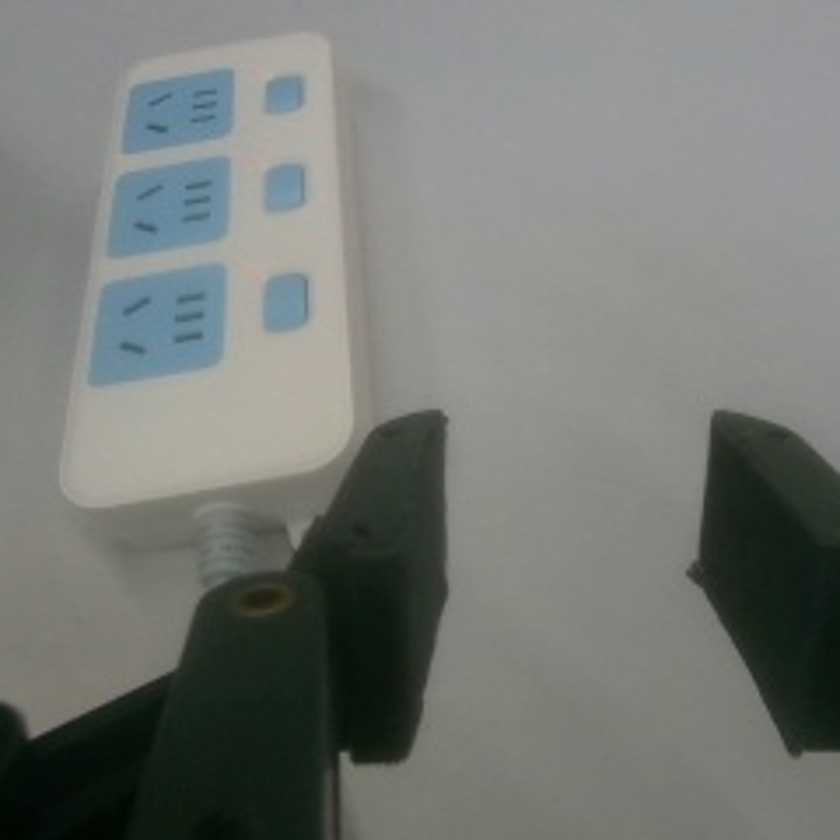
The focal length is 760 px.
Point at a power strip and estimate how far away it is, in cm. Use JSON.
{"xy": [218, 418], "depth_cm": 18.0}
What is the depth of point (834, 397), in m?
0.204
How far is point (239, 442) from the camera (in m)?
0.176
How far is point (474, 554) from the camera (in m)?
0.189
